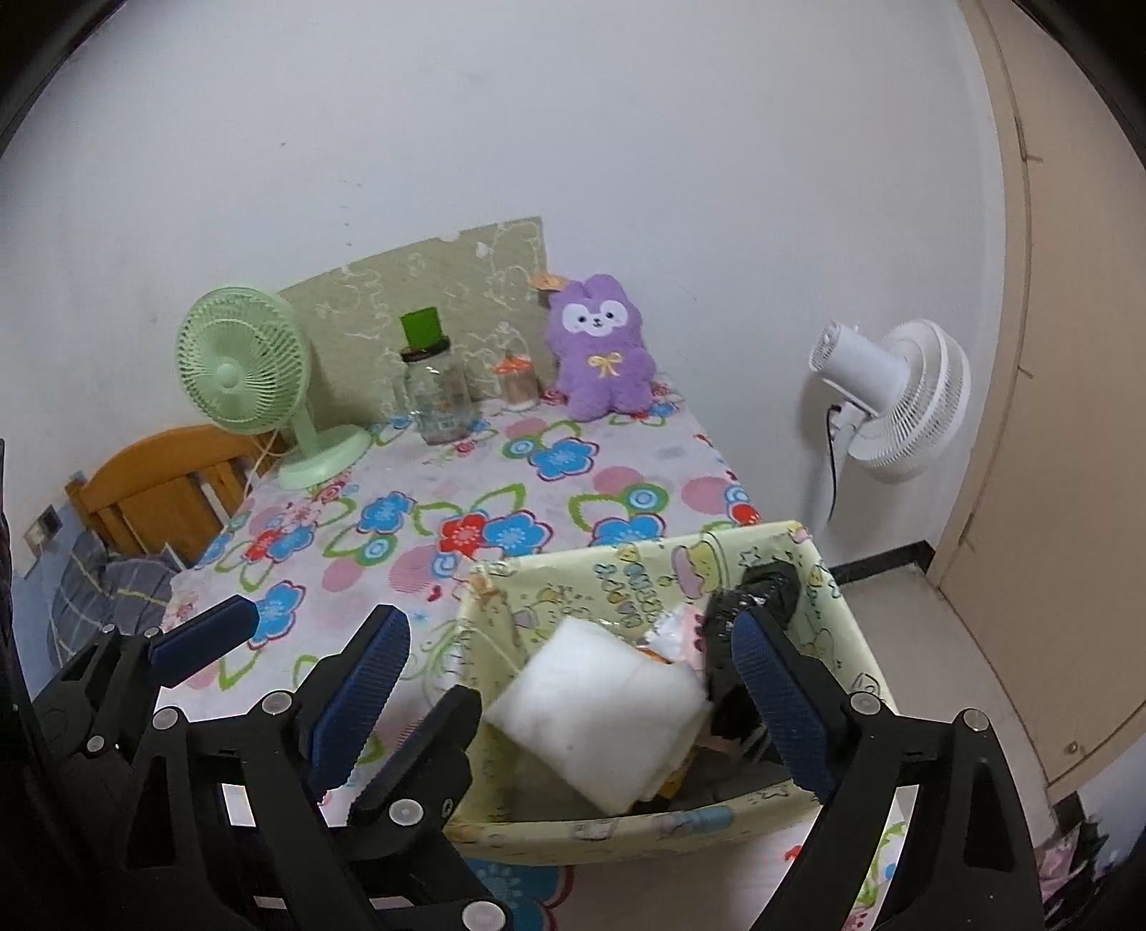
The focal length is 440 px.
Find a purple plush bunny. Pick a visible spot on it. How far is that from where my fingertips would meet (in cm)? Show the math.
Where the fingertips would meet: pixel (573, 612), depth: about 12.9 cm
Purple plush bunny: pixel (607, 373), depth: about 57.1 cm
Ahead = object depth - fingertip depth = 57.1 - 12.9 = 44.2 cm
Right of the fingertips: about 4.8 cm
Down from the fingertips: about -19.2 cm
Total distance = sqrt(ahead^2 + right^2 + down^2) = sqrt(44.2^2 + 4.8^2 + (-19.2)^2) = 48.4 cm
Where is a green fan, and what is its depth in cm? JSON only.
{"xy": [241, 347], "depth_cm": 41.5}
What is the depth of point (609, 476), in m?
0.48
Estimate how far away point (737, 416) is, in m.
0.78
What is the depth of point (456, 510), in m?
0.47
